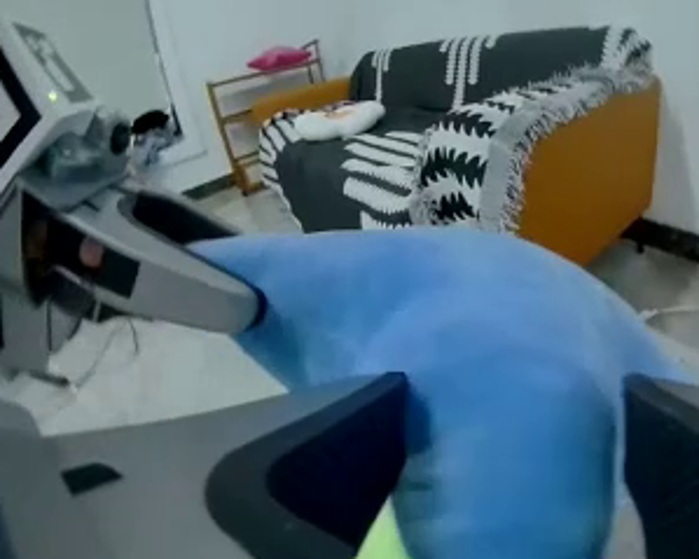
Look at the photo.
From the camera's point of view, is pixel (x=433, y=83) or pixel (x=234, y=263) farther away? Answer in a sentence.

Pixel (x=433, y=83) is the farther one.

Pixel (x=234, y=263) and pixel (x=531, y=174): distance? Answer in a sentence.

They're about 15.9in apart.

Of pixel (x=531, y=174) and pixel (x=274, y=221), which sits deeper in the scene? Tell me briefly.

Farther: pixel (x=274, y=221)

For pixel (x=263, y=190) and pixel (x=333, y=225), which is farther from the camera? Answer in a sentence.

Pixel (x=263, y=190) is further away.

